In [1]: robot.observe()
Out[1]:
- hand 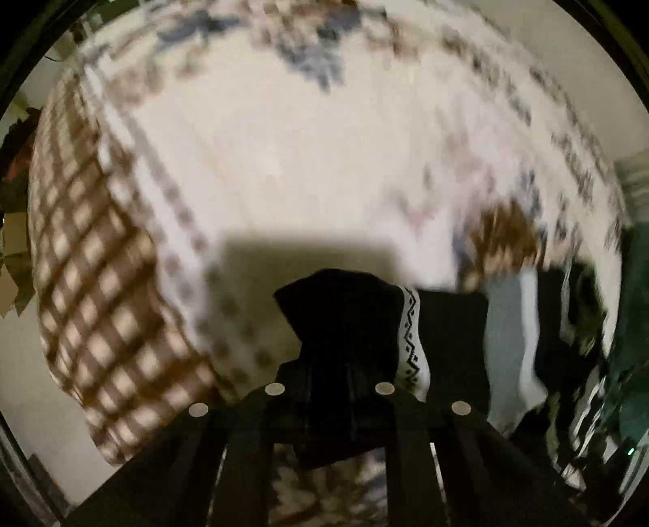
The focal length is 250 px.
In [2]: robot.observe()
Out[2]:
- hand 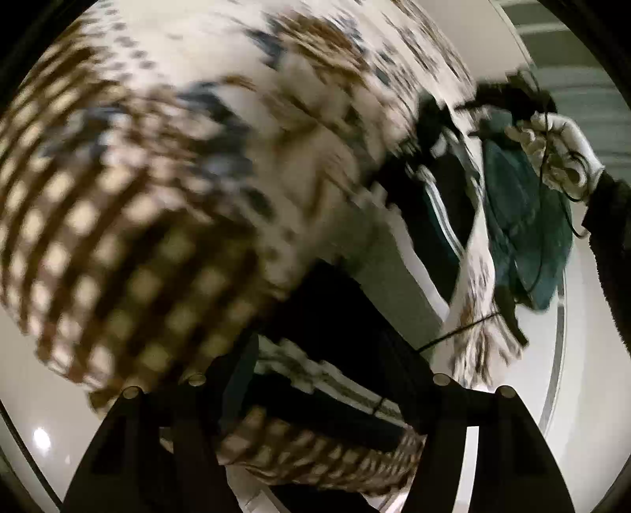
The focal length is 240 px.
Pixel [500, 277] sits 69 centimetres from the camera.
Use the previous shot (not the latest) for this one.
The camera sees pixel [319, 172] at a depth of 13 centimetres.
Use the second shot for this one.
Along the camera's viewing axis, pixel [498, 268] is 69 centimetres out.
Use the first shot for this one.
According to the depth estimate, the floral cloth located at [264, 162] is 12 centimetres from the camera.
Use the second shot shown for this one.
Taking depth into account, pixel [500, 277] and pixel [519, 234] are 18 centimetres apart.
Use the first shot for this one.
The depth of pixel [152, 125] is 10 centimetres.
